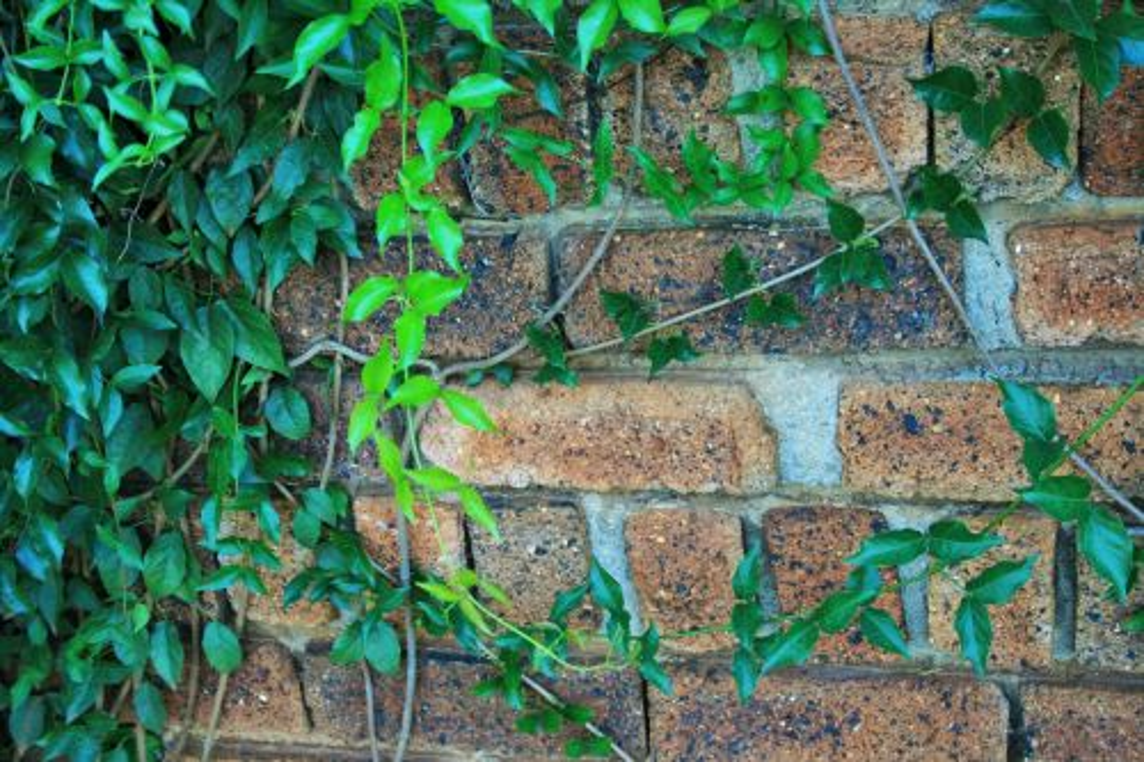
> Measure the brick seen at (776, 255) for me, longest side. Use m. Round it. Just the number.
0.2
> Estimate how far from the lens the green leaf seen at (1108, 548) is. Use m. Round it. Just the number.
1.2
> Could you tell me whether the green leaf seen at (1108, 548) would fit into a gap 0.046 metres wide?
yes
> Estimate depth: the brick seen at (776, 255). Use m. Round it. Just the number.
1.3
